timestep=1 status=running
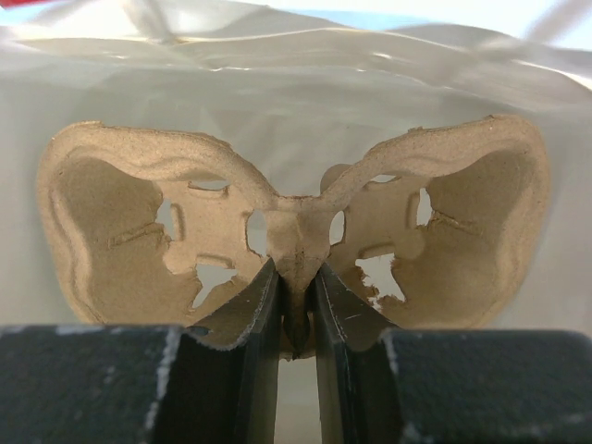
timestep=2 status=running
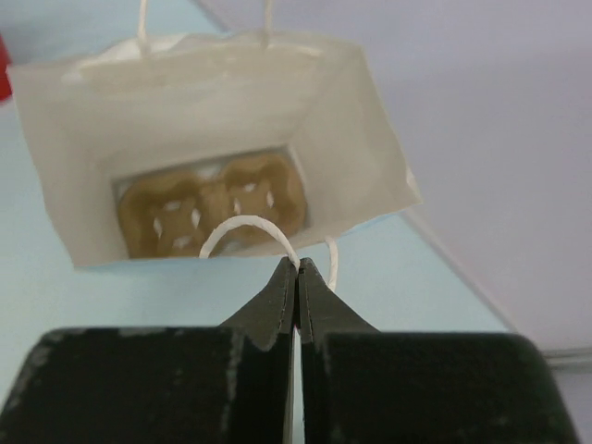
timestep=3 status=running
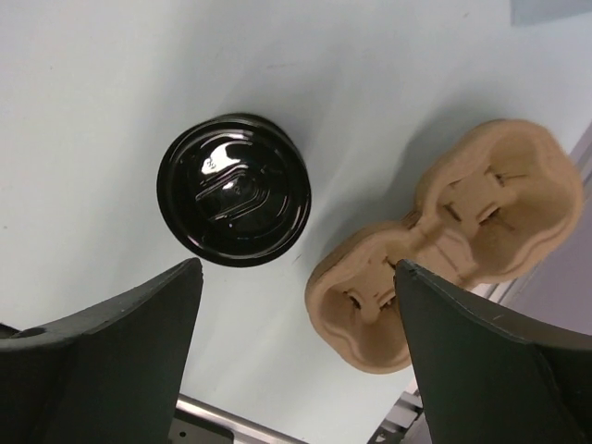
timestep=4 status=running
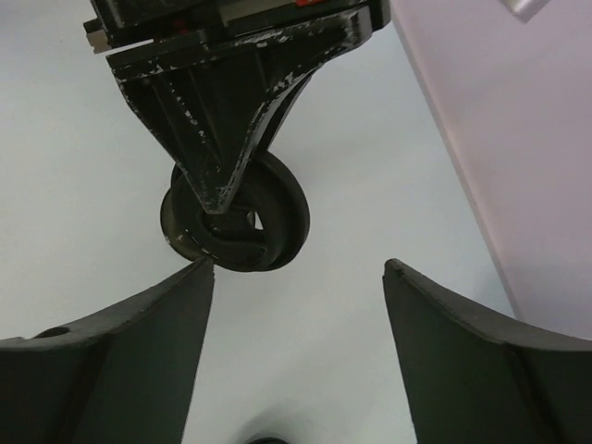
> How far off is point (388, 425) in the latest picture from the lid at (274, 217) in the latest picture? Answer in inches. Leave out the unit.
16.5
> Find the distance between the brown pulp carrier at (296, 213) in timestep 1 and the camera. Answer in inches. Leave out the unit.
4.6
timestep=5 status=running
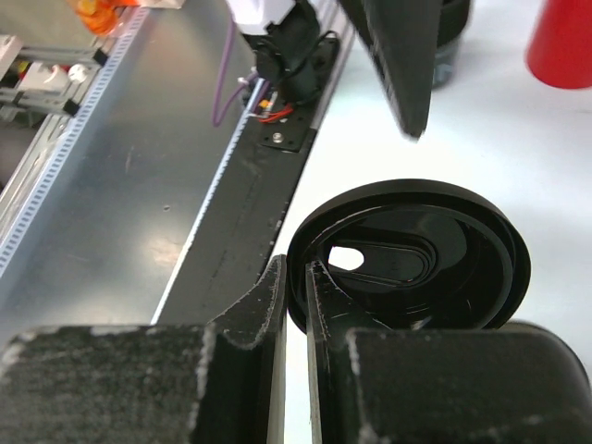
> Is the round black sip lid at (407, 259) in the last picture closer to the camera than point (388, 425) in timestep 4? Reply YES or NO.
YES.
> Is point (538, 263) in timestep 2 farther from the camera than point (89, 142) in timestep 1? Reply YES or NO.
YES.
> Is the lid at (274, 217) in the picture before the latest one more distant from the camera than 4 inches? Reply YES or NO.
YES.
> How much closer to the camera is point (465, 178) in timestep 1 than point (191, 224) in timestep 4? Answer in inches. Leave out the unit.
2.3
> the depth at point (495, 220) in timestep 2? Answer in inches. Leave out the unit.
24.5
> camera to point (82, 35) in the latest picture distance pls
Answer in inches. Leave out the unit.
30.4
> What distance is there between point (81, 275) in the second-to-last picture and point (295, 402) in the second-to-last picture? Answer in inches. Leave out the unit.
11.2
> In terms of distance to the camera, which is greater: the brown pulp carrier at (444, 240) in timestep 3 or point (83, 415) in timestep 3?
brown pulp carrier at (444, 240) in timestep 3
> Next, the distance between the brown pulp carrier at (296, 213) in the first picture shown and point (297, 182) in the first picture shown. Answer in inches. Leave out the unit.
8.9
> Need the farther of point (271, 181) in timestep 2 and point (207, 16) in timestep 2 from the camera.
point (207, 16) in timestep 2
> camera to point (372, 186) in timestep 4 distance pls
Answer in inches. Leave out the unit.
20.9
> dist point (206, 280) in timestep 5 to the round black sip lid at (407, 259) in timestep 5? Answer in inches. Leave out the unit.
14.8
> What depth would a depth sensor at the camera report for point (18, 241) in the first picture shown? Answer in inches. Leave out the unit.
13.5
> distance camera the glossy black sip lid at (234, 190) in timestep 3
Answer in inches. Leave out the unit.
8.8
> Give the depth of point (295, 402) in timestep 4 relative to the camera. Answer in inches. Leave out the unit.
17.3
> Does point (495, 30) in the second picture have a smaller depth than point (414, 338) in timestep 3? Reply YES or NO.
NO.
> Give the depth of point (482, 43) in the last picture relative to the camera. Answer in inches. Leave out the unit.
19.0
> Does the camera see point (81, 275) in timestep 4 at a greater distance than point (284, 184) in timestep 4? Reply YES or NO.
YES.
